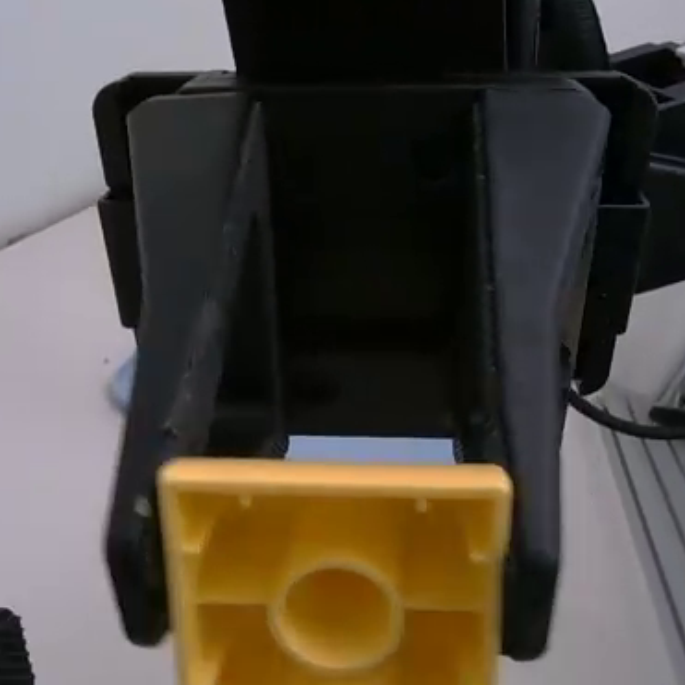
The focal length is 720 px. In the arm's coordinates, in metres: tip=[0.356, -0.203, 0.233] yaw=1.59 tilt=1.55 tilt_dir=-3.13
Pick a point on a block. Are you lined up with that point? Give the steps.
Block: pixel (338, 643)
Going straight down, the gripper lands at: (374, 645)
Error right in the picture ≈ -0.010 m
Error up in the picture ≈ -0.021 m
Picture right, in the arm's axes = (cos(yaw), sin(yaw)) = (cos(1.59), sin(1.59)) = (-0.019, 1.000)
Picture up, in the arm's axes = (-sin(yaw), cos(yaw)) = (-1.000, -0.019)
Move = error right × picture right + error up × picture up = -0.010 × (-0.019, 1.000) + (-0.021) × (-1.000, -0.019) = (0.021, -0.010) m
New position = tip + move = (0.356, -0.203) + (0.021, -0.010) = (0.377, -0.213) m
Distance to move = √(0.021² + (-0.010)²) = 0.023 m
Lined up (within 0.02 m)? 0.023 ≥ 0.02, so no
